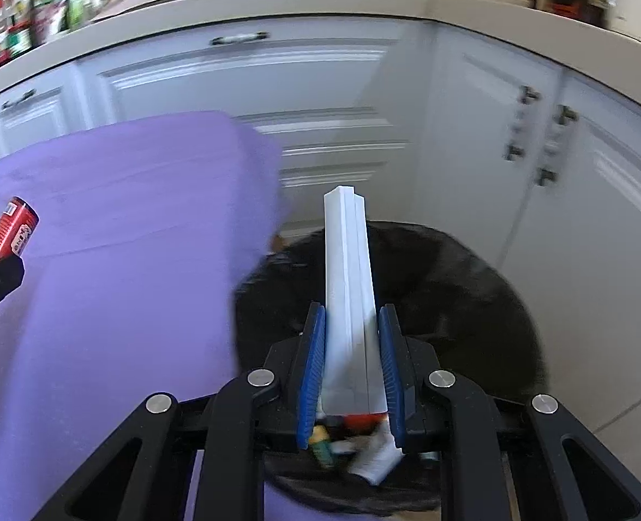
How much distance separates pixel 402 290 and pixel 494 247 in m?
0.288

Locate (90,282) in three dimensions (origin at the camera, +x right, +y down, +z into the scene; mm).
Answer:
(-163, 19, 197)

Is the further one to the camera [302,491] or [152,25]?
[152,25]

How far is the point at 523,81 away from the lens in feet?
1.215

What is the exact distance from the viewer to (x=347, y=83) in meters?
0.653

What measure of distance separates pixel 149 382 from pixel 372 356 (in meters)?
0.115

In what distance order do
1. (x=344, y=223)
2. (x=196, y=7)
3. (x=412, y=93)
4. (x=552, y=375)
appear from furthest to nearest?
(x=412, y=93)
(x=196, y=7)
(x=552, y=375)
(x=344, y=223)

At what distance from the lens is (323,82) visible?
2.120 feet

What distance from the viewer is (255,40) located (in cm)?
54.6

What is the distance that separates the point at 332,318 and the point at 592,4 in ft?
2.671

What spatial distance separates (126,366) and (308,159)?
27.48 inches

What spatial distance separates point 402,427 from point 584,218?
406mm

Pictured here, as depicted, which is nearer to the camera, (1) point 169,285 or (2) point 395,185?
(1) point 169,285

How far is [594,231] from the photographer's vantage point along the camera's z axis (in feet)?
1.002

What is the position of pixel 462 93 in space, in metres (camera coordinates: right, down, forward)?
(0.268, -0.316, 0.542)

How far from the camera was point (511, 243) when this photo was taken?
0.488m

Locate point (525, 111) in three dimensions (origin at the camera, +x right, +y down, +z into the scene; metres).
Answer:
(0.277, -0.199, 0.363)

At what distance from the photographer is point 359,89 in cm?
66.7

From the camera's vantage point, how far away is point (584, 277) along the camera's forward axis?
333mm

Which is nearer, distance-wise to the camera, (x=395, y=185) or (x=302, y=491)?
(x=302, y=491)

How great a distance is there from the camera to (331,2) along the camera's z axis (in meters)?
0.508

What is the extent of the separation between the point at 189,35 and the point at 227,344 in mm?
633

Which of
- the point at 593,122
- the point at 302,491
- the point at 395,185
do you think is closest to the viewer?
the point at 302,491
